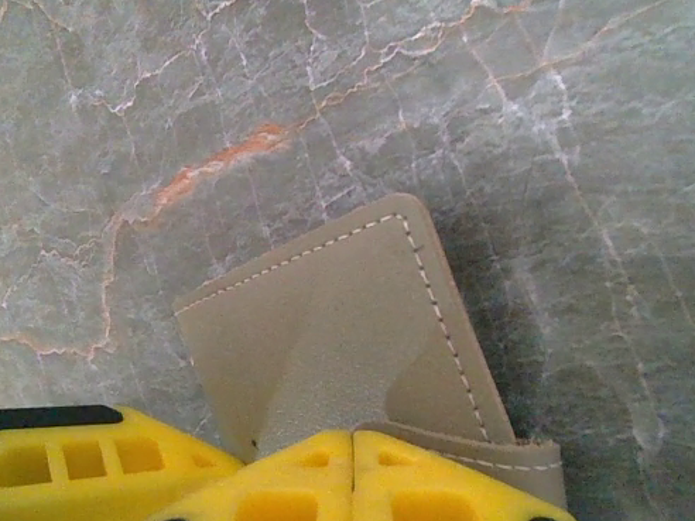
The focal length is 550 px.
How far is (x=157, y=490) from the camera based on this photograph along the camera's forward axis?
4.61 inches

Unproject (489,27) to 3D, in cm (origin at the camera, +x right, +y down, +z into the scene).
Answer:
(2.3, -3.8, 8.9)

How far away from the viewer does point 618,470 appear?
9.0 centimetres

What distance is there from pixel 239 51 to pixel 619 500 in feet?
0.38

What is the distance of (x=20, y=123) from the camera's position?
19.5cm

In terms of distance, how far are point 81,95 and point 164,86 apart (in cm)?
4.2

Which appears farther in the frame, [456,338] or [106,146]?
[106,146]

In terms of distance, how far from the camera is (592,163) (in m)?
0.08

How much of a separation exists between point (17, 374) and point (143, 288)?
4.53 inches

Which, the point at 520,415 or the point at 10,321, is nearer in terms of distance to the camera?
the point at 520,415

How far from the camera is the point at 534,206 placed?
3.56 inches

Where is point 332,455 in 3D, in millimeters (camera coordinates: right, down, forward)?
(-2, 29, 81)

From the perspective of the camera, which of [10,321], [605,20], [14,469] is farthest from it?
[10,321]

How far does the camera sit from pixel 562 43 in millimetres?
83

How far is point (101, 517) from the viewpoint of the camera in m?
0.11

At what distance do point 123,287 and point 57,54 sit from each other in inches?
3.00

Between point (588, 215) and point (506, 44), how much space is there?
0.100 feet

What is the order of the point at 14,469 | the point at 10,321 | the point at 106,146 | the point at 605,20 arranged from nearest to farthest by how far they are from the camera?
1. the point at 605,20
2. the point at 14,469
3. the point at 106,146
4. the point at 10,321

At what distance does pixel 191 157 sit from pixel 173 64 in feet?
0.08

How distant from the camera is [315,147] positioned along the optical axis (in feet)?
0.38

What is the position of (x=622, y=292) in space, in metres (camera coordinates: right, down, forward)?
(0.043, 0.005, 0.085)

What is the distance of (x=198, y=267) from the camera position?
148 millimetres

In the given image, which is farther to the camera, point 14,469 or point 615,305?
point 14,469
